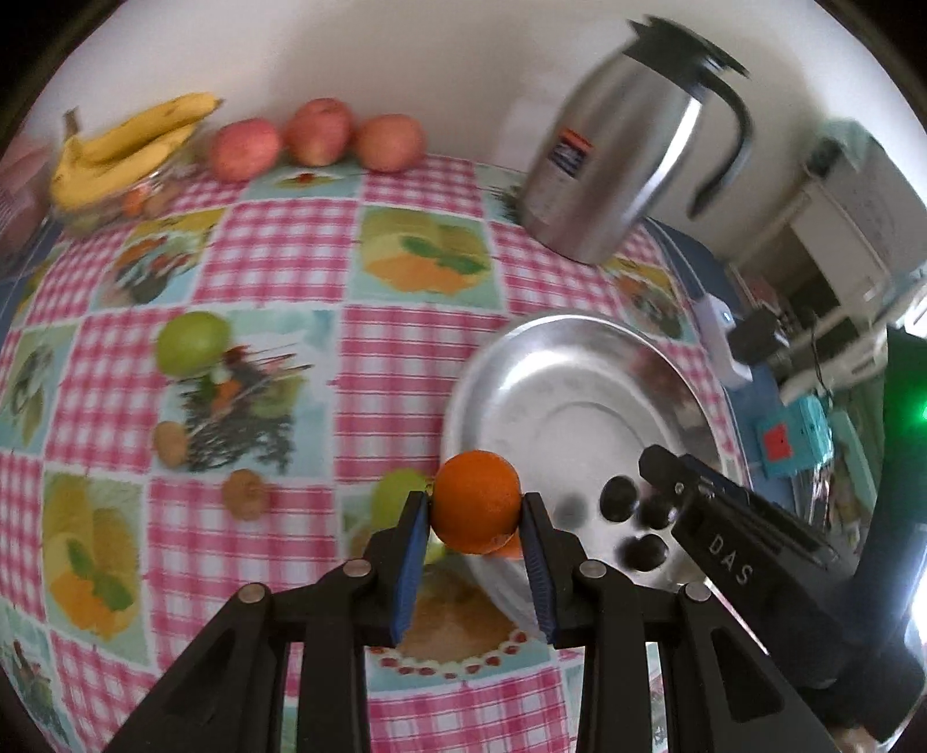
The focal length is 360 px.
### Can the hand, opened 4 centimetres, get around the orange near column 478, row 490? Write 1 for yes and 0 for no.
1

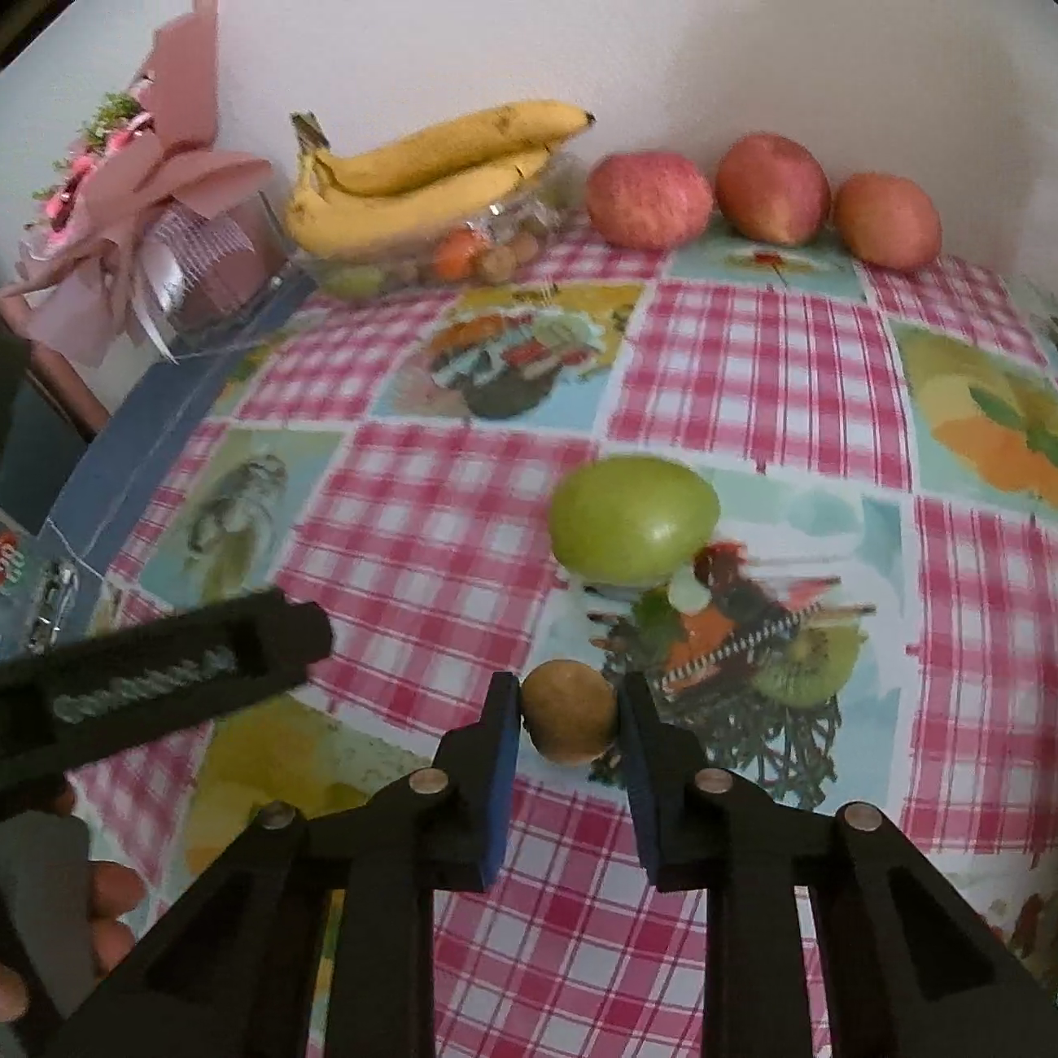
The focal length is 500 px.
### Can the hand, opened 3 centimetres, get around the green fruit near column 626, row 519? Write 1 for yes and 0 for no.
0

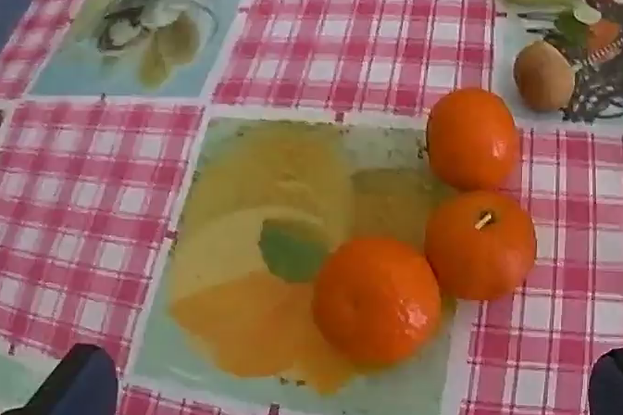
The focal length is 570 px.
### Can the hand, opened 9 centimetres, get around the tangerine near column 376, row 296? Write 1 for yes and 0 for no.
1

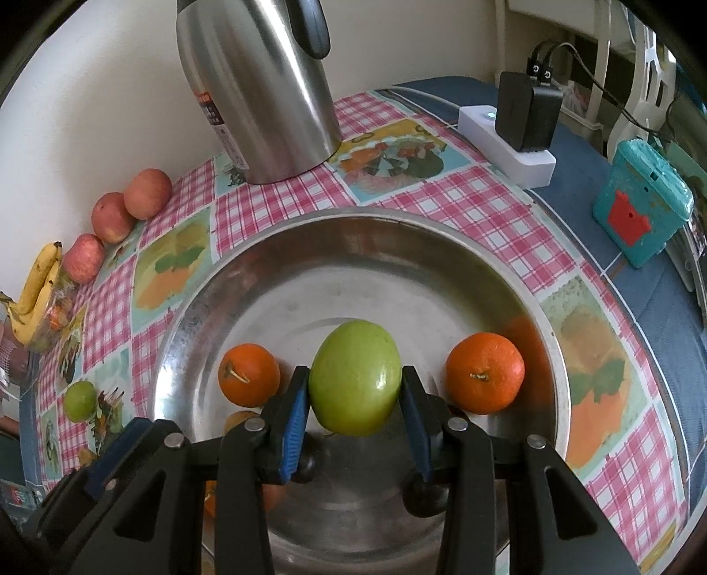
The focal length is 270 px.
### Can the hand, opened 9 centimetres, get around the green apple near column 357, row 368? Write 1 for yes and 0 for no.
1

